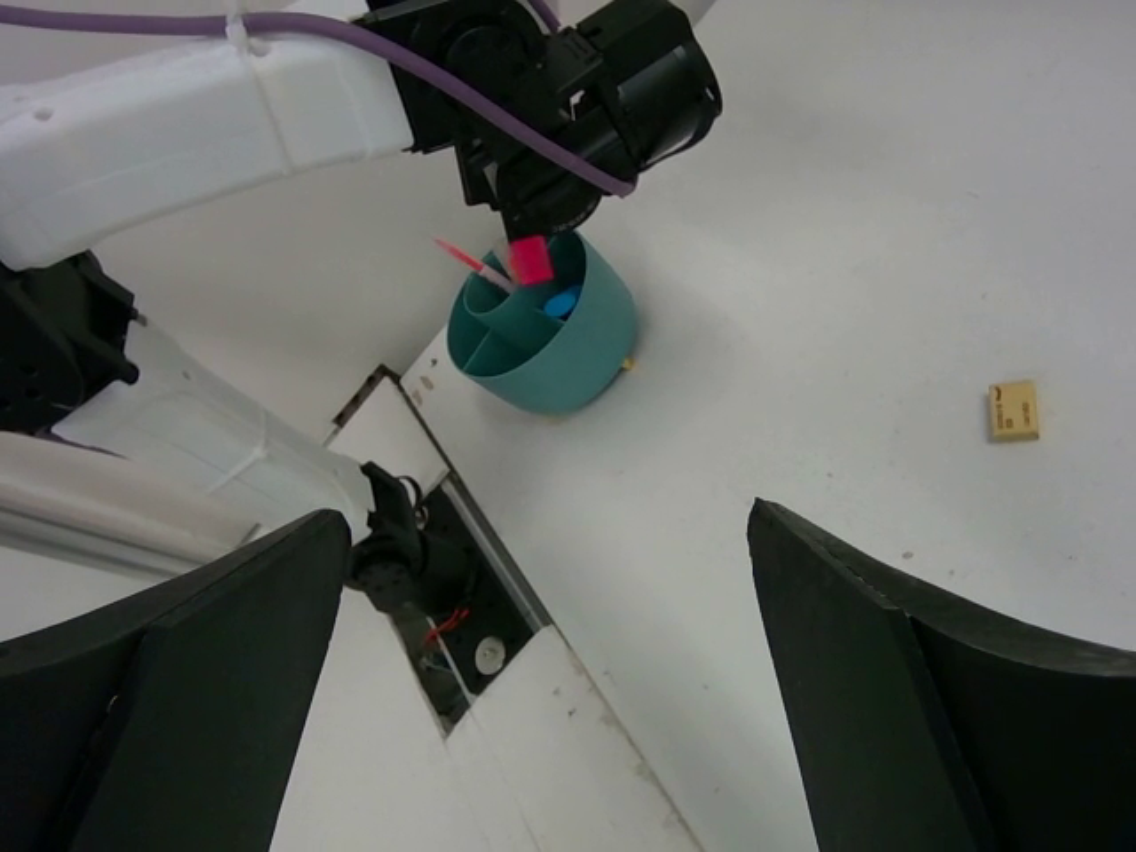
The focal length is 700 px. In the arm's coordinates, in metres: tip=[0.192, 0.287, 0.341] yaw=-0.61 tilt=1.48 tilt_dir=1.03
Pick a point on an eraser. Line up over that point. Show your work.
Eraser: at (1016, 421)
Where the gripper would land: (911, 738)
Error right in the image: about 0.101 m
Error up in the image: about 0.152 m
Image right, in the arm's axes = (cos(yaw), sin(yaw)) = (cos(-0.61), sin(-0.61)) = (0.820, -0.573)
Image up, in the arm's axes = (-sin(yaw), cos(yaw)) = (0.573, 0.820)
Move = error right * image right + error up * image up = 0.101 * (0.820, -0.573) + 0.152 * (0.573, 0.820) = (0.170, 0.067) m
Goal = tip + move = (0.192, 0.287) + (0.170, 0.067) = (0.362, 0.354) m
Distance to move = sqrt(0.170^2 + 0.067^2) = 0.183 m
Already lined up (within 0.02 m)? 0.183 >= 0.02, so no
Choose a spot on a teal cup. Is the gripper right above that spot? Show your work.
Teal cup: at (545, 364)
Where the gripper would land: (911, 738)
Error right in the image: about -0.173 m
Error up in the image: about 0.270 m
Image right, in the arm's axes = (cos(yaw), sin(yaw)) = (cos(-0.61), sin(-0.61)) = (0.820, -0.573)
Image up, in the arm's axes = (-sin(yaw), cos(yaw)) = (0.573, 0.820)
Move = error right * image right + error up * image up = -0.173 * (0.820, -0.573) + 0.270 * (0.573, 0.820) = (0.013, 0.321) m
Goal = tip + move = (0.192, 0.287) + (0.013, 0.321) = (0.205, 0.608) m
Distance to move = sqrt(0.013^2 + 0.321^2) = 0.321 m
Lined up (within 0.02 m)? 0.321 >= 0.02, so no
